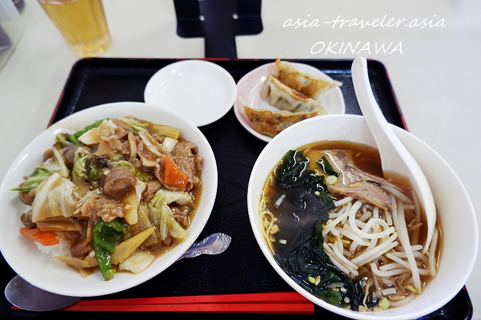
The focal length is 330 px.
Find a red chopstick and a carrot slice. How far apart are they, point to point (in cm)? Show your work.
Red chopstick: at (204, 303), depth ≈ 25.0 cm
Carrot slice: at (39, 236), depth ≈ 25.5 cm
Gap across the image ≈ 13.7 cm
Depth gap = 25.5 - 25.0 = 0.5 cm
Total distance = sqrt(gap across the image^2 + depth gap^2) = sqrt(13.7^2 + 0.5^2) = 13.7 cm
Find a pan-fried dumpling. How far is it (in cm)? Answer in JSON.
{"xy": [275, 119], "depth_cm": 33.8}
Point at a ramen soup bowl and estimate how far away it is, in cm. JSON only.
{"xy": [442, 192], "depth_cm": 23.7}
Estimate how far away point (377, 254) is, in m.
0.233
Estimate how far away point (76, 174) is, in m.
0.275
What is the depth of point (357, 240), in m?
0.236
